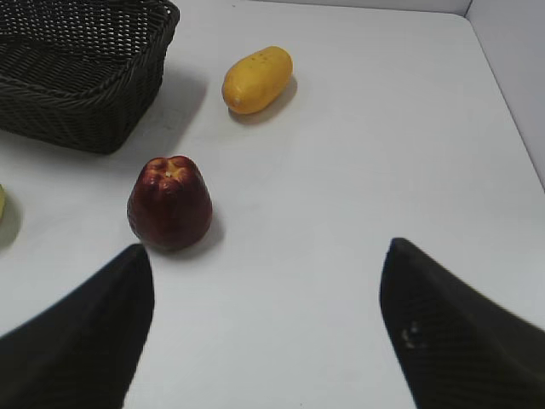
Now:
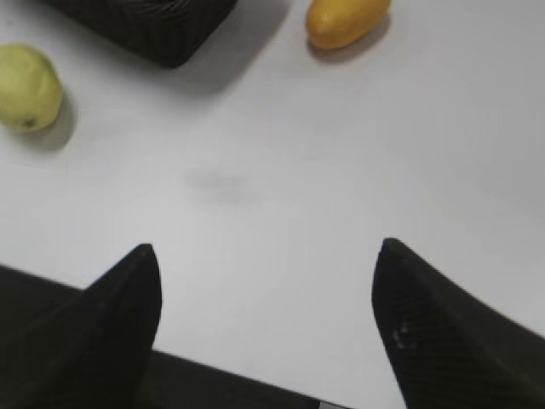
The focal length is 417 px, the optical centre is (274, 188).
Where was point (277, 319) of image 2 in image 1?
[245, 363]
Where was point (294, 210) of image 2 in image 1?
[243, 257]
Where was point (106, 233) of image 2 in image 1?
hidden
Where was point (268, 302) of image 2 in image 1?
[234, 349]
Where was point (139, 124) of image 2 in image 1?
[84, 210]
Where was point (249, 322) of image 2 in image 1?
[219, 372]
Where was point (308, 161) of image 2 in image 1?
[249, 211]
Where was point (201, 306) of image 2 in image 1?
[169, 368]
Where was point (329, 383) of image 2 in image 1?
out of view
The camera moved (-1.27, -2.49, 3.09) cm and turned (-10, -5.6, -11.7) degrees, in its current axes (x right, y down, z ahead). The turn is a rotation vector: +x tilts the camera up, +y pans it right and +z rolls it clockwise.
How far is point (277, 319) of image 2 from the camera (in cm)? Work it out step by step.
In image 1: (245, 363)
Lens distortion: small
With the camera's turn undone = (245, 363) rotated by (10, 5.6, 11.7) degrees = (260, 277)
Parallax in y = 277 − 319 = -42 px
Pixels from centre = 277 − 188 = 89 px
Depth = (focal length × move down − pixels from centre × move ahead) / parallax = (417 × (-2.49) − 89 × 3.09) / (-42) = (-1038.33 − 275.01) / (-42) = -1313.34 / (-42) = 31.3 cm
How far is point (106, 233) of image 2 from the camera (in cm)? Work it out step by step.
In image 1: hidden, so can't triangulate
Estimated depth ≈ 33.5 cm
